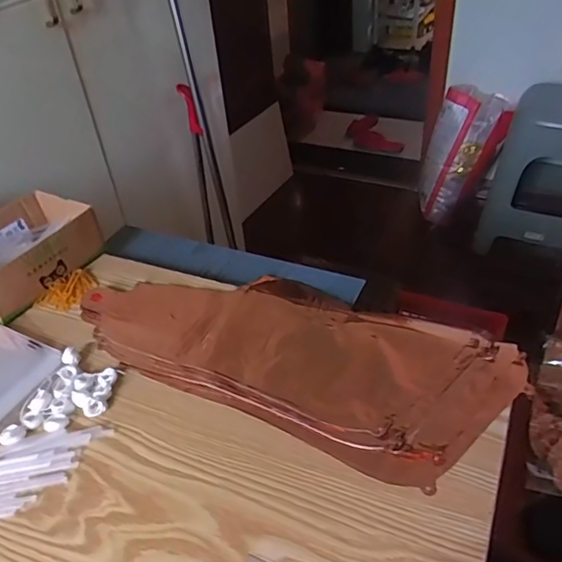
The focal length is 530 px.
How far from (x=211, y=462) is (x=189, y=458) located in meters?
0.022

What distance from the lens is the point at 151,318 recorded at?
63.6 centimetres

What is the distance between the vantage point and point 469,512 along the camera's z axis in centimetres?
43.3

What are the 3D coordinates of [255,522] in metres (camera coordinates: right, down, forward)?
(-0.021, 0.201, 0.438)

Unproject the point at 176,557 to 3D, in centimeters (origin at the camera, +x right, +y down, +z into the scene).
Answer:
(-8.4, 22.2, 42.1)

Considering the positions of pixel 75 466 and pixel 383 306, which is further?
pixel 383 306

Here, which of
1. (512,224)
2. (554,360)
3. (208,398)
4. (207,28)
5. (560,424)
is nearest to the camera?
(208,398)

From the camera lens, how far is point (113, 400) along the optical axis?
551 millimetres

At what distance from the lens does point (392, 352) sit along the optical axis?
1.886ft

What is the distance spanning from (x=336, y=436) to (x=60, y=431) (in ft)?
0.885

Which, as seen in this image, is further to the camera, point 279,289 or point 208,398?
point 279,289

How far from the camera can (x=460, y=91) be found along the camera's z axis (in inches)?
88.13

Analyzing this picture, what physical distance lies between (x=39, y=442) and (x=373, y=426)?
0.322 metres

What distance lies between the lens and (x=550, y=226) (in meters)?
1.991

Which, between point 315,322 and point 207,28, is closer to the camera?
point 315,322

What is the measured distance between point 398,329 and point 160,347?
274 mm

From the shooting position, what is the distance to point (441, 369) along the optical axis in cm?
55.4

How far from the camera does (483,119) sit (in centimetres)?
223.5

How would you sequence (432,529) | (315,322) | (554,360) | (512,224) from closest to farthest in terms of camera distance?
(432,529) < (315,322) < (554,360) < (512,224)

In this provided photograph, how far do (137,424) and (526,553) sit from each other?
0.595 metres

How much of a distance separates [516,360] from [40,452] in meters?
0.489

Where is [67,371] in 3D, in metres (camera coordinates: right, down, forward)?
(-0.232, 0.099, 0.572)

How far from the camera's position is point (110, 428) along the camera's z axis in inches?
20.61
